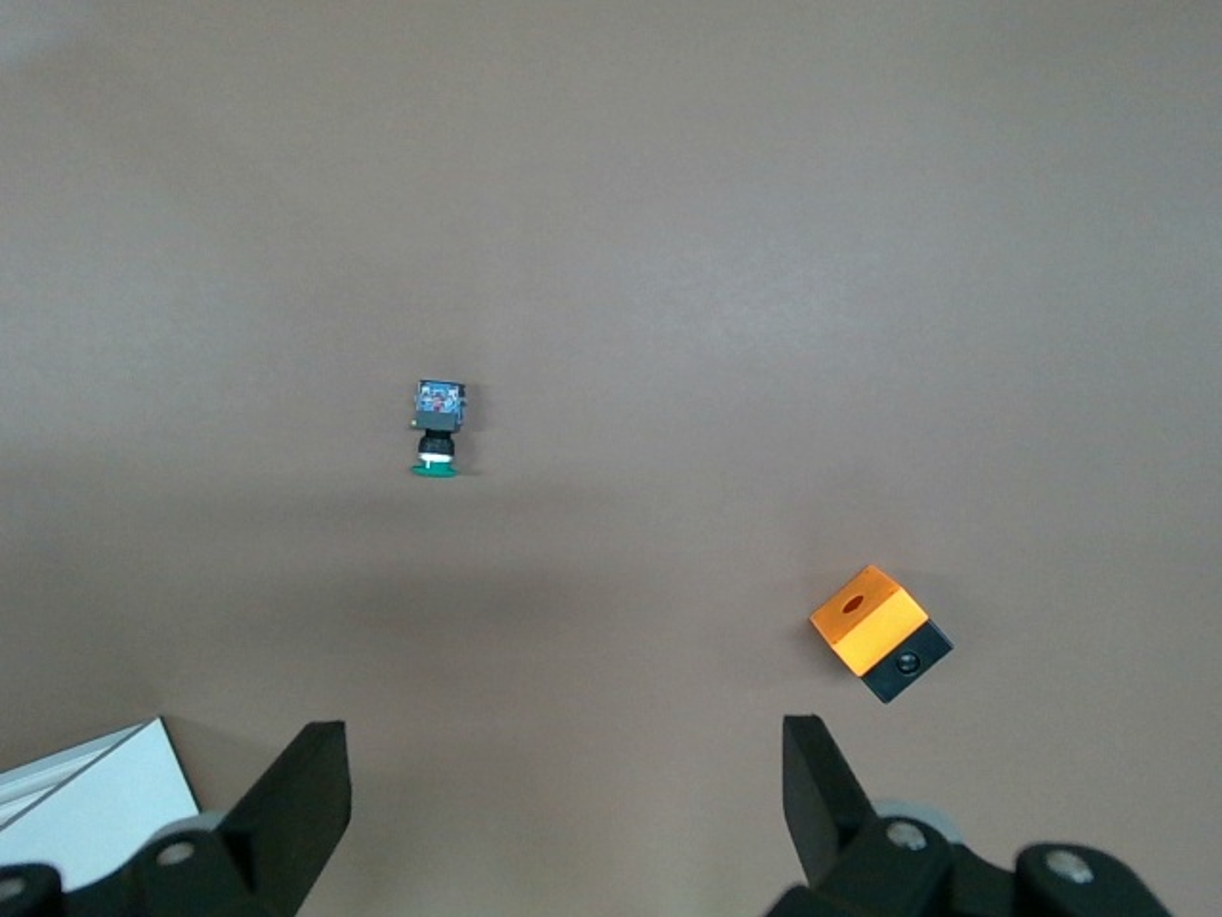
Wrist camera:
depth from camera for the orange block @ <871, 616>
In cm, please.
56.9cm
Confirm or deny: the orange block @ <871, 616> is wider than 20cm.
No
